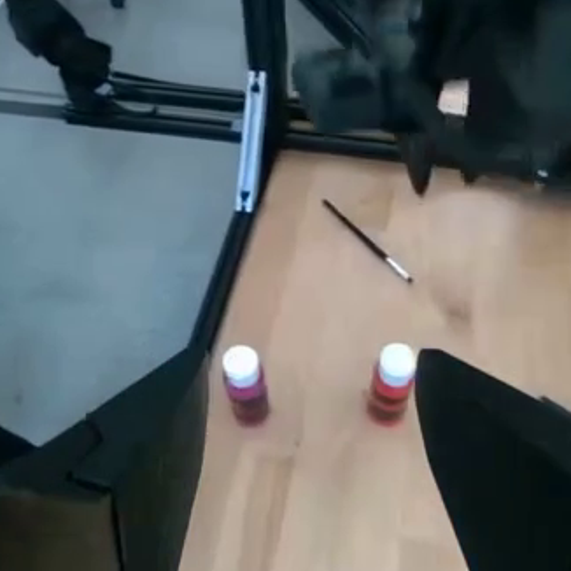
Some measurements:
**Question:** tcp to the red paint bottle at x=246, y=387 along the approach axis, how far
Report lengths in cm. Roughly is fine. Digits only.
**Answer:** 28

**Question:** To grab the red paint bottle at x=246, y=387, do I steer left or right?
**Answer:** left

